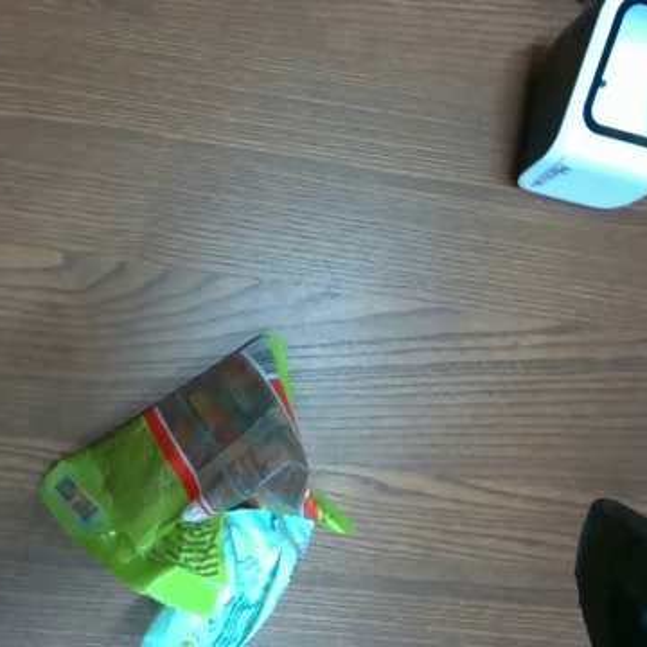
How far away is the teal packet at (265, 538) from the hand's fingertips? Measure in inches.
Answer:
10.3
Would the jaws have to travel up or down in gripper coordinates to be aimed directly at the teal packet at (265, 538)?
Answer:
down
